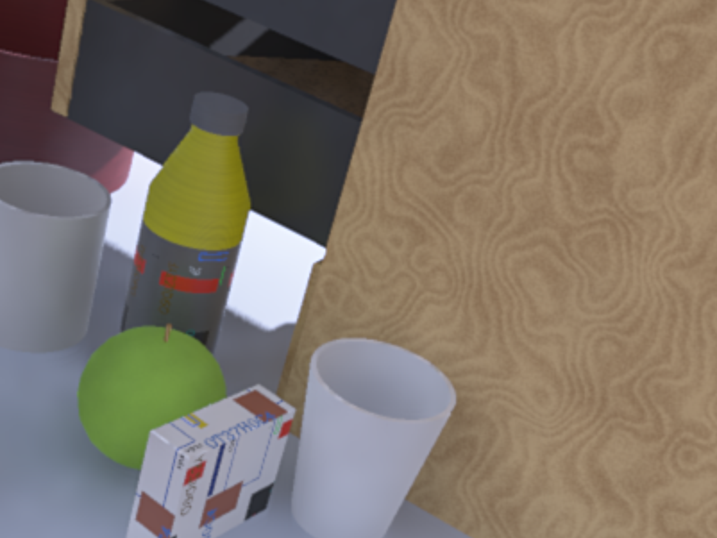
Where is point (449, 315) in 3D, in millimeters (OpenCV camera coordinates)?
(50, 25, 641)

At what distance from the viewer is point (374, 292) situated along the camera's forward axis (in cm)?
66.1

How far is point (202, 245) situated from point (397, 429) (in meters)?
0.15

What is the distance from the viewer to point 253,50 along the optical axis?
0.90 m

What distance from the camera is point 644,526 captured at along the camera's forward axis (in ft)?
2.02

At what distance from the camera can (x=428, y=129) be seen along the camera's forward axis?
24.34 inches

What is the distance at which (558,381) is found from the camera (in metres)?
0.62

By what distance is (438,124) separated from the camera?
0.61m

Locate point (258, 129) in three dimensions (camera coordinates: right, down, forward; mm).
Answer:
(-58, -81, 688)

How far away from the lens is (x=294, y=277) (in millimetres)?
906

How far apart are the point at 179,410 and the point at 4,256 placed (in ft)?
0.53

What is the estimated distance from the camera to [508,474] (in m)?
0.65
